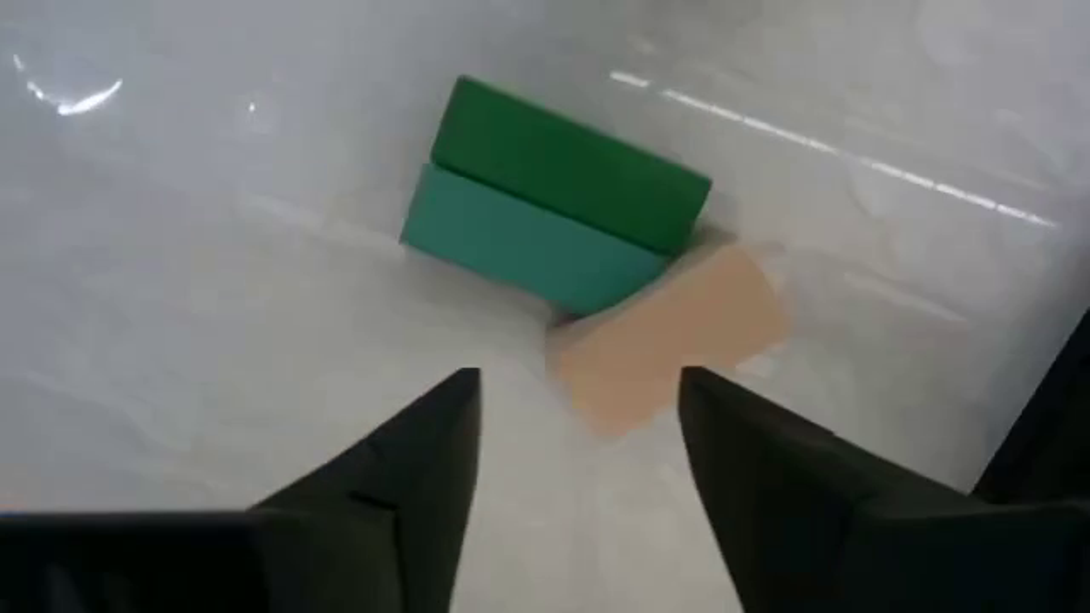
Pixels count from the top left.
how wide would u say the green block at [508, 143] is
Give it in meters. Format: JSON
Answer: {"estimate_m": 0.024}
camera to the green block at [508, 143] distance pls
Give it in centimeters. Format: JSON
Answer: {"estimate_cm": 15.4}
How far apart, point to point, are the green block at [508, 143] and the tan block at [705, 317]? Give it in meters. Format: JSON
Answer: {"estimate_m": 0.072}
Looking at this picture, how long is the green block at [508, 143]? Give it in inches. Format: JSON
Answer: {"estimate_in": 3.0}
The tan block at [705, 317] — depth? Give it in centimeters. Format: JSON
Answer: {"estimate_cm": 15.2}
